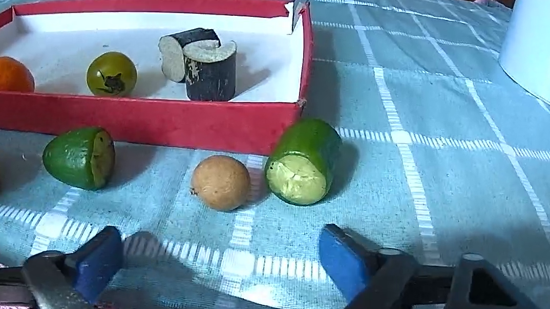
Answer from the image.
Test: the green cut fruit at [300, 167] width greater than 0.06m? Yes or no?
no
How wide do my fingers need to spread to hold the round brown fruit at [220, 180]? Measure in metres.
0.027m
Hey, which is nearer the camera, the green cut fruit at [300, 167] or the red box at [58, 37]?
the green cut fruit
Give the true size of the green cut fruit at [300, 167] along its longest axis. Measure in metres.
0.043m
